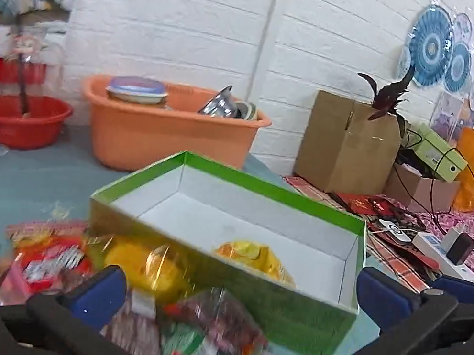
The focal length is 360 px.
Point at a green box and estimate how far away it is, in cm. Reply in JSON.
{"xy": [227, 269], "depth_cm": 31.0}
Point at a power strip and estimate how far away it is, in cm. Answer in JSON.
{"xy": [444, 249], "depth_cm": 75.0}
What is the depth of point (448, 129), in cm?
137.2
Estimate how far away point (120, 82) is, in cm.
60.2
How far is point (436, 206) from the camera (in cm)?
105.0
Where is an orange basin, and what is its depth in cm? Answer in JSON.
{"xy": [170, 128], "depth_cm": 54.4}
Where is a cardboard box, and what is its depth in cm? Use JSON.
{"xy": [347, 141], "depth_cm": 90.2}
